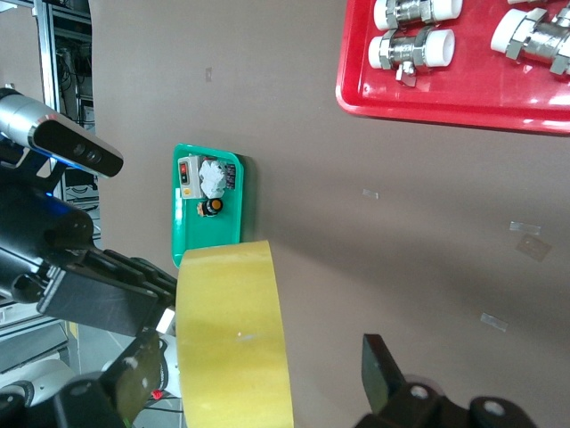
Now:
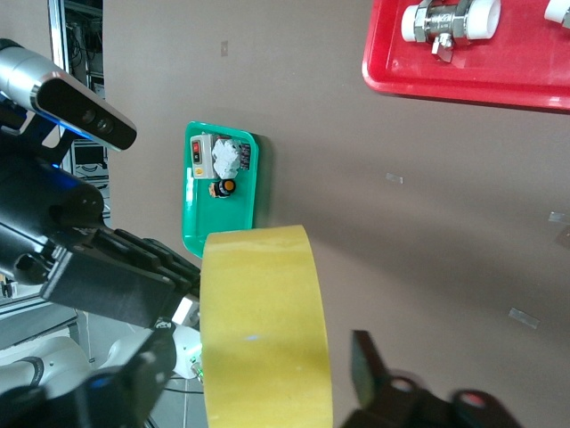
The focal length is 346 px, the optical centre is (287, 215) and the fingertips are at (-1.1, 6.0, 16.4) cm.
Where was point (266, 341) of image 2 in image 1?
[233, 339]
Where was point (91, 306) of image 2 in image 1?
[83, 318]
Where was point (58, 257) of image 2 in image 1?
[52, 276]
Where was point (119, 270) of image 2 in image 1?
[108, 286]
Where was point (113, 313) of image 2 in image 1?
[102, 324]
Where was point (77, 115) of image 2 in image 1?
[68, 149]
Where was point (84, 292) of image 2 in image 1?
[76, 306]
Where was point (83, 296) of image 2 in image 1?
[75, 310]
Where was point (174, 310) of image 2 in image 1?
[157, 320]
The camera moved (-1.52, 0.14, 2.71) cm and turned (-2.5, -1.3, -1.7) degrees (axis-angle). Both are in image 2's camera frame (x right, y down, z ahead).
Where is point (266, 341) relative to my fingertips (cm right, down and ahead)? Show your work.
Same point in image 1: (233, 339)
Lens distortion: small
Corrected for the turn = (233, 339) rotated by (2.5, 1.3, 1.7) degrees = (238, 320)
Parallax in x = 238 − 266 = -28 px
Pixels from centre = 238 − 287 = -49 px
Depth = (focal length × move right − pixels from centre × move ahead) ÷ parallax = (346 × (-1.52) − (-49) × 2.71) ÷ (-28) = (-525.92 − (-132.79)) ÷ (-28) = -393.13 ÷ (-28) = 14.0 cm
Right of the camera = (x − centre x) × depth ÷ focal length = (266 − 287) × 14.0 ÷ 346 = -0.8 cm
Down from the camera = (y − centre y) × depth ÷ focal length = (341 − 215) × 14.0 ÷ 346 = 5.1 cm
Offset = (right, down, depth) − fingertips = (-0.8, 5.1, 14.0) − (-1.1, 6.0, 16.4) = (0.3, -0.9, -2.4) cm
Between the fingers? maybe
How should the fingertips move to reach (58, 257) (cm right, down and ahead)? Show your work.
Same point in image 1: (52, 276)
Lens distortion: small
Corrected for the turn = (52, 276) rotated by (2.5, 1.3, 1.7) degrees = (63, 253)
Parallax in x = 63 − 58 = 5 px, too small to triangulate
Depth by eye ≈ 18.3 cm
Right of the camera ≈ -12.3 cm
Down from the camera ≈ 2.2 cm
Offset = (right, down, depth) − fingertips = (-12.3, 2.2, 18.3) − (-1.1, 6.0, 16.4) = (-11.2, -3.8, 1.9) cm
Between the fingers? no
